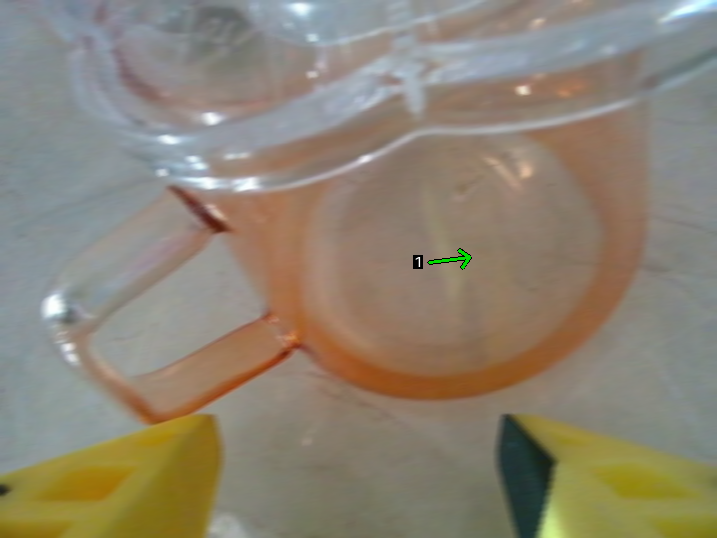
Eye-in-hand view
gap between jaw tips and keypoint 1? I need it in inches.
2.4
